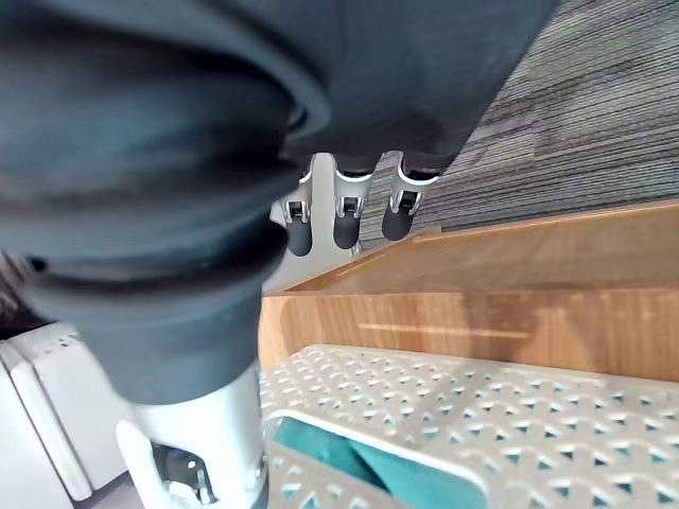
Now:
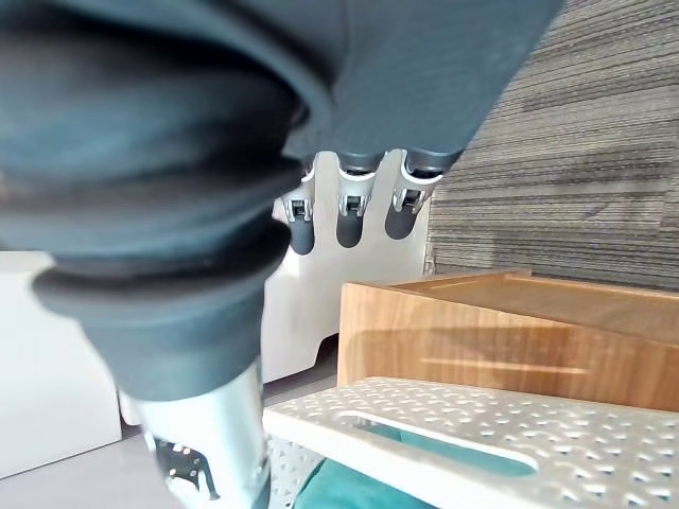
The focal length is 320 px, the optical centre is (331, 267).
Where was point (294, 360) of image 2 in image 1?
hidden
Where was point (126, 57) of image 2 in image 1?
on the gripper
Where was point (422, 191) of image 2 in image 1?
on the gripper
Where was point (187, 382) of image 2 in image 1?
on the gripper
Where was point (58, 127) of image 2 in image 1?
on the gripper
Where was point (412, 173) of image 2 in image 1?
on the gripper
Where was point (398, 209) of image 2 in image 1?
on the gripper
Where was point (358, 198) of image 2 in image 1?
on the gripper
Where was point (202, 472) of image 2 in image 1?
on the gripper
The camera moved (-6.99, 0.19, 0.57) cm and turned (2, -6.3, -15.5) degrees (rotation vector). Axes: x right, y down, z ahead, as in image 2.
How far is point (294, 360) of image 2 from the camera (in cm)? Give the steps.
Same point in image 1: hidden, so can't triangulate
Estimated depth ≈ 46.0 cm
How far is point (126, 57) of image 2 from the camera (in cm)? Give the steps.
Same point in image 1: it moves with the camera, so can't triangulate
Estimated depth ≈ 3.5 cm
